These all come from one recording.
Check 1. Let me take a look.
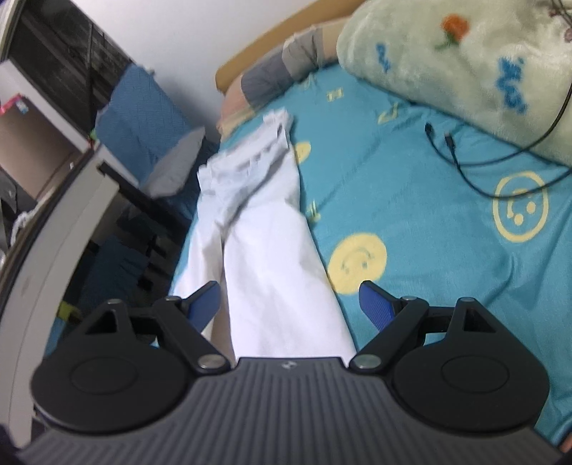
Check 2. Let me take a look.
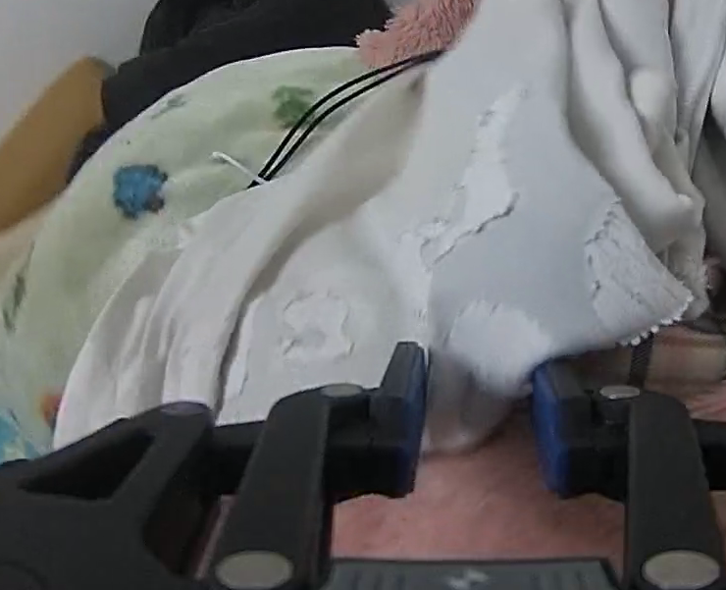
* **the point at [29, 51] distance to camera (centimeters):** 122.4
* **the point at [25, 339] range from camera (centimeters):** 54.5
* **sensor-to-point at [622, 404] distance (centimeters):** 9.5
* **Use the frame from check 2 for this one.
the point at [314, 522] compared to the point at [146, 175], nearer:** point at [314, 522]
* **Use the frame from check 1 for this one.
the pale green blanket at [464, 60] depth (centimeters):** 21.6
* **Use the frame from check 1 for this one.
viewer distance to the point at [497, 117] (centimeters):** 21.7
